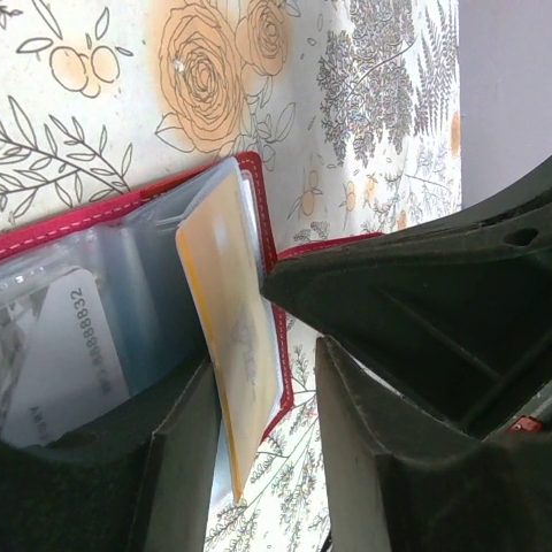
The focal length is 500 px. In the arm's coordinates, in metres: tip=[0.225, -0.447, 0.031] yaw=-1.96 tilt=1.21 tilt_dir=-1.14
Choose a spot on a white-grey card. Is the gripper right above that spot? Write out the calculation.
White-grey card: at (59, 345)
Going straight down, the gripper lands at: (248, 340)
Error right in the picture ≈ -0.065 m
Error up in the picture ≈ 0.012 m
Picture right, in the arm's axes = (cos(yaw), sin(yaw)) = (cos(-1.96), sin(-1.96)) = (-0.379, -0.925)
Picture up, in the arm's axes = (-sin(yaw), cos(yaw)) = (0.925, -0.379)
Move = error right × picture right + error up × picture up = -0.065 × (-0.379, -0.925) + 0.012 × (0.925, -0.379) = (0.036, 0.056) m
New position = tip + move = (0.225, -0.447) + (0.036, 0.056) = (0.261, -0.391) m
Distance to move = √(0.036² + 0.056²) = 0.067 m
Lined up (within 0.02 m)? 0.067 ≥ 0.02, so no
